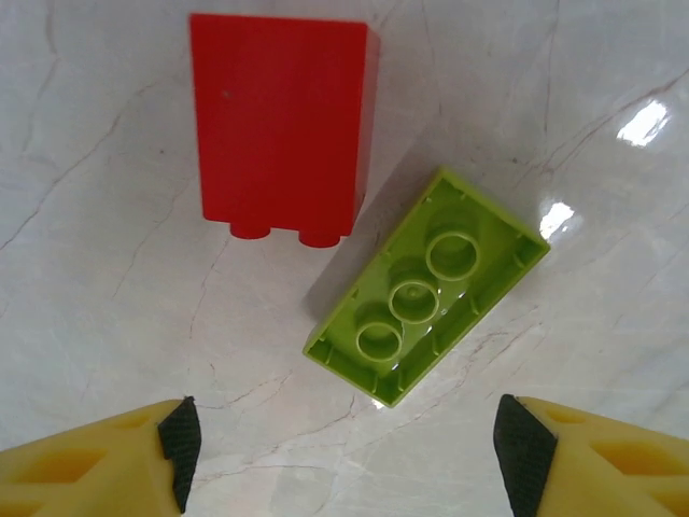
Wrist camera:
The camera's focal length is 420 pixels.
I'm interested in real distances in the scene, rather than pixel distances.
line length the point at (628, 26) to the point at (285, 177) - 3 inches.
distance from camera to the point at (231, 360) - 6 inches.
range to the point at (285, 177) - 3 inches.
